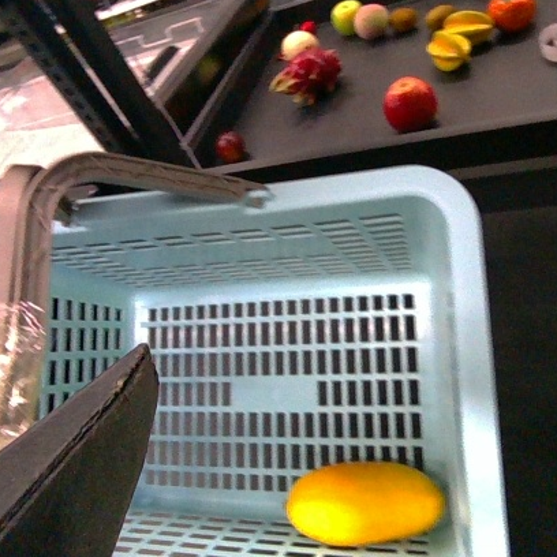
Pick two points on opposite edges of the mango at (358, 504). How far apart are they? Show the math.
Actual span ≈ 12.1 cm
Opposite edges: (286, 504), (445, 504)
Apparent span = 445 - 286 = 159 px
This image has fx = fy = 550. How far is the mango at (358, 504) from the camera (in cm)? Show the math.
Distance = focal length × actual span / apparent span = 550 × 12.1 / 159 = 41.9 cm
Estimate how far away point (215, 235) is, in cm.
37.9
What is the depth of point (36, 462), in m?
0.068
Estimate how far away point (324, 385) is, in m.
0.500
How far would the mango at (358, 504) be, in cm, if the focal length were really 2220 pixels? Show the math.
Distance = focal length × actual span / apparent span = 2220 × 12.1 / 159 = 168.9 cm
